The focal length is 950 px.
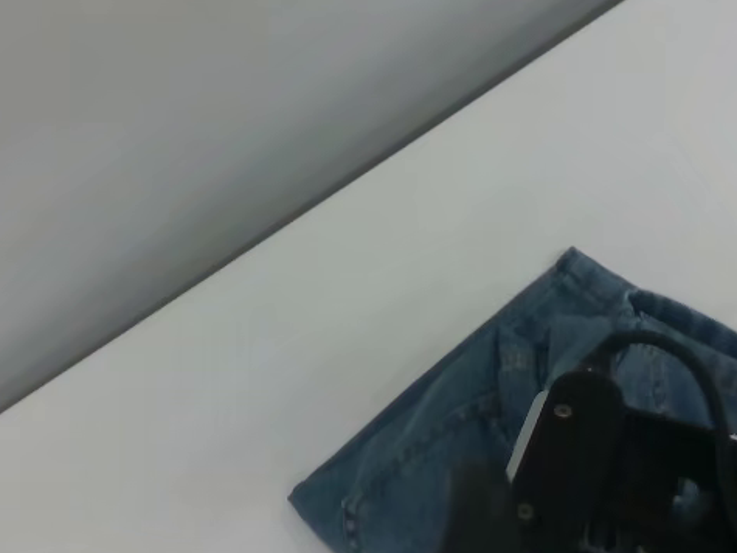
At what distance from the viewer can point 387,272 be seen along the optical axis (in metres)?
0.59

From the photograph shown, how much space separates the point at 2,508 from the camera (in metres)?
0.53

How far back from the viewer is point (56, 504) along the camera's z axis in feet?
1.75

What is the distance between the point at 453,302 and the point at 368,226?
8.2 centimetres

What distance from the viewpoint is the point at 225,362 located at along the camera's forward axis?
1.879 ft

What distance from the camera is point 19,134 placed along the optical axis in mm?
475

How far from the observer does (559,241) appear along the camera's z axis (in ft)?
1.93

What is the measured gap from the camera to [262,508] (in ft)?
1.70

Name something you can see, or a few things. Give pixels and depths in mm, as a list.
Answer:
- denim [413, 454]: 515 mm

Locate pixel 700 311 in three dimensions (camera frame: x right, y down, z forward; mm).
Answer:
(190, 20, 545)

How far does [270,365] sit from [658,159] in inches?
10.98

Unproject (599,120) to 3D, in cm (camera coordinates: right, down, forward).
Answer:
(15.4, -10.4, 63.7)

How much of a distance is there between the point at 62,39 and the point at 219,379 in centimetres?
21.2

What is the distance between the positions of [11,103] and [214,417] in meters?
0.20

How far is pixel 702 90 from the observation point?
0.64 m
